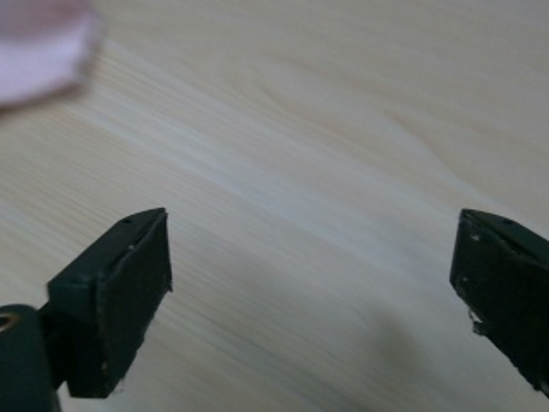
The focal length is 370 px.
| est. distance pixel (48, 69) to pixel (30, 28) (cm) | 4 |
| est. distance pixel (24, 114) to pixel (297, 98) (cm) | 12 |
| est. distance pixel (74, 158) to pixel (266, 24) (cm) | 12 |
